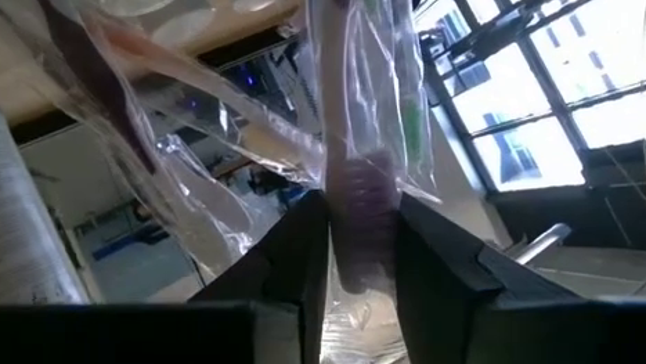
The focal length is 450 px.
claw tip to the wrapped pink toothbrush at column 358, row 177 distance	18 millimeters
